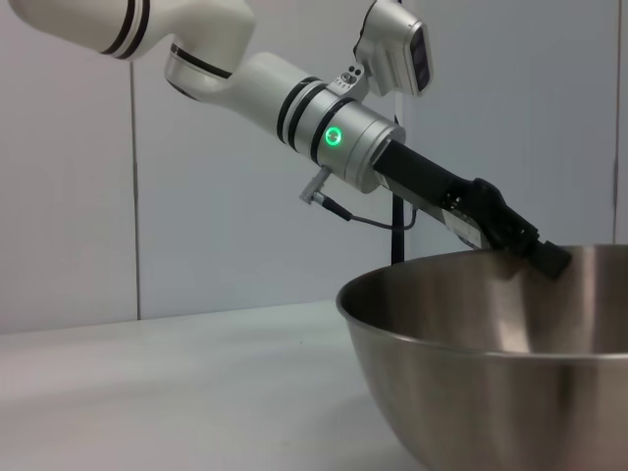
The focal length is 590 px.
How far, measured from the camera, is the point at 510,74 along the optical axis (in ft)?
2.565

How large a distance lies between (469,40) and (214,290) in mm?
511

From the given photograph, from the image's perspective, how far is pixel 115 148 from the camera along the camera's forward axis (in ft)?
2.580

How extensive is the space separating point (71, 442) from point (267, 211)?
0.519 metres

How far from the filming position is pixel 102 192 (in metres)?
0.784

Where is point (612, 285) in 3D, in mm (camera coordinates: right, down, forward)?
(203, 34, 418)

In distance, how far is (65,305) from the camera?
77.4 centimetres

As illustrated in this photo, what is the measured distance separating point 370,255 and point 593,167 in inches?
15.66

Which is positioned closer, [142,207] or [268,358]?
[268,358]

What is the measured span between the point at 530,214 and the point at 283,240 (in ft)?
1.177

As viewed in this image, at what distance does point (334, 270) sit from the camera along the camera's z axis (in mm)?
957

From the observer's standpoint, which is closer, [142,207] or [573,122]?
[573,122]

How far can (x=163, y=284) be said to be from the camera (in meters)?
0.831

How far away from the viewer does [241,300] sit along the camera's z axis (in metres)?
0.888

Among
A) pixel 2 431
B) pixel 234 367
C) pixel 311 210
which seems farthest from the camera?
pixel 311 210

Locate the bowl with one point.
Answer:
(491,364)

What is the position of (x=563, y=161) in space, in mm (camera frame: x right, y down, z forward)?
(290, -90, 716)

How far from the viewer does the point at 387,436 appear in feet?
1.397
